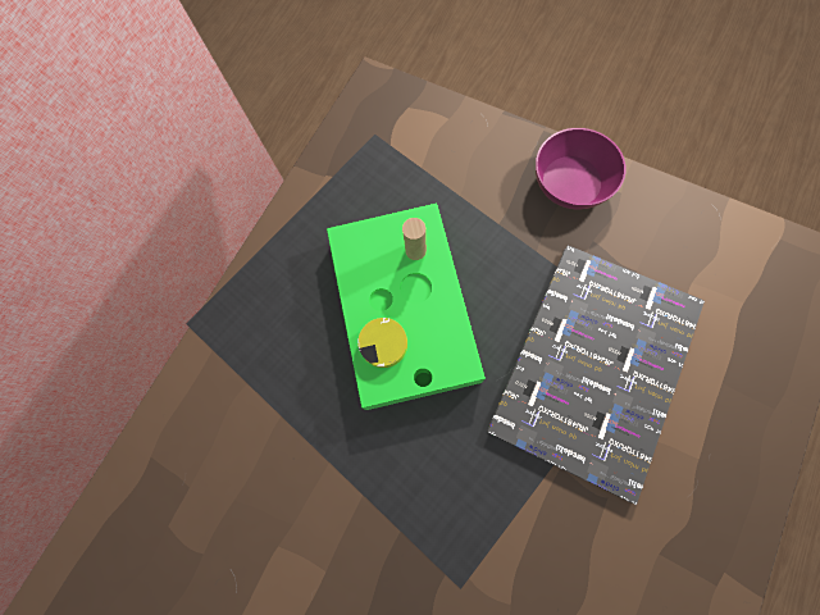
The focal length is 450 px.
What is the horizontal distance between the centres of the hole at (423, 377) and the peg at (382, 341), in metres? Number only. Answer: 0.048
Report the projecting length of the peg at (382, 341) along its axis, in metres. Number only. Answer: 0.012
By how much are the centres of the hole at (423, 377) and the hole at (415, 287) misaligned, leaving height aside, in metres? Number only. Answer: 0.086
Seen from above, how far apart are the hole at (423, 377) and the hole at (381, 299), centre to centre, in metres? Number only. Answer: 0.084
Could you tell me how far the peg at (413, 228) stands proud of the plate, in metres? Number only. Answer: 0.050
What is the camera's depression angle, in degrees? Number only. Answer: 74
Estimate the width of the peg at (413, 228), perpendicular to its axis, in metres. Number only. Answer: 0.021
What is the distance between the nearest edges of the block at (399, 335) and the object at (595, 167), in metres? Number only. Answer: 0.106
